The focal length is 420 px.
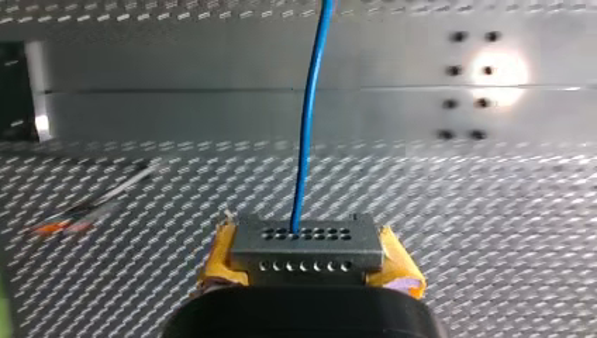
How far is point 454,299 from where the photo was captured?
474 mm

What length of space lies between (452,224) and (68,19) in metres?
0.438

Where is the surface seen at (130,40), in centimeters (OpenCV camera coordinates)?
(-16.6, -13.7, 41.5)

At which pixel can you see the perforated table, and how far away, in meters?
(456, 211), 0.444 meters

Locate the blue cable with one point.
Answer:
[310,120]

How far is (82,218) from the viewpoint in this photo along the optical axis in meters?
0.310

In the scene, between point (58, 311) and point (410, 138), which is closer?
point (410, 138)

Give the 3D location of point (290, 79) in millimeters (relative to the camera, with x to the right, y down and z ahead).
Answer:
(-9, -100, 416)

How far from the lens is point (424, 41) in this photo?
0.398m

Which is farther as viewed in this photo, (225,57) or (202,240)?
(202,240)

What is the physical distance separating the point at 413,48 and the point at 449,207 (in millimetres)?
166

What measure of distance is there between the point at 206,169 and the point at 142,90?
0.100 metres

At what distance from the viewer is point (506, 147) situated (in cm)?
42.1

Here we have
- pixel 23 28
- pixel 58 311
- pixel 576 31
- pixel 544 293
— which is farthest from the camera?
pixel 58 311

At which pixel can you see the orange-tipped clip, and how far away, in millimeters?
[59, 227], 296 millimeters

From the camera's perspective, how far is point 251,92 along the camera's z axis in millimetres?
422

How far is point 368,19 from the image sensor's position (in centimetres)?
39.6

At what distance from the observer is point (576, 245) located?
1.464 ft

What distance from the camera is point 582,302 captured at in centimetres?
46.5

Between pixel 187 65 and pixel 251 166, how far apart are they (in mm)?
118

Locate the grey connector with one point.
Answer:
(307, 244)
